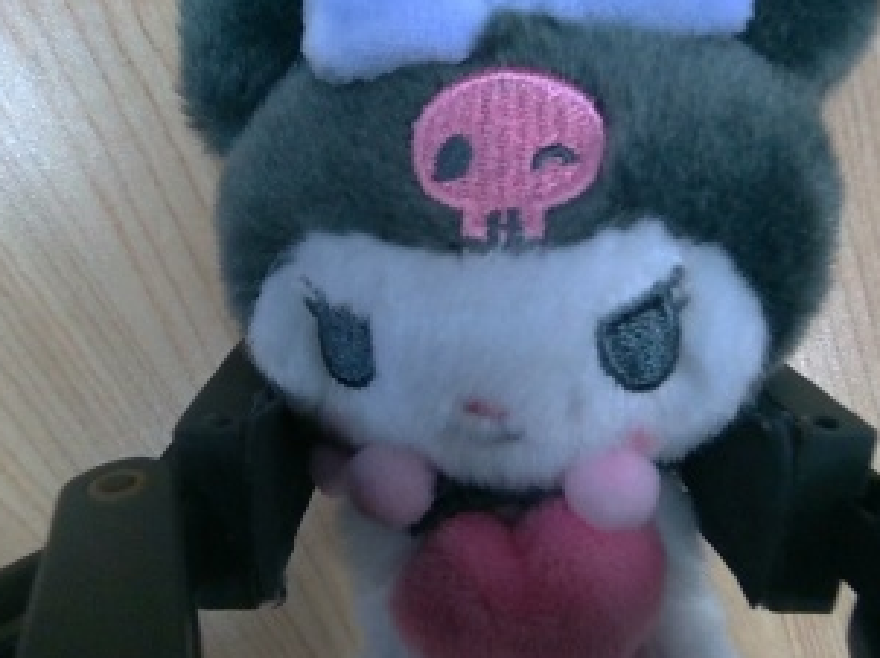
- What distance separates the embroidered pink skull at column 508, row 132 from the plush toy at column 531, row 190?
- roughly 0.6 cm
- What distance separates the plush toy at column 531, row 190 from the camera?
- Maybe 6.1 cm.
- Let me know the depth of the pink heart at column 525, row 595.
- I'd estimate 6.9 cm.
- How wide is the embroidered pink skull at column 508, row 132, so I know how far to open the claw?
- Close to 1.6 cm.
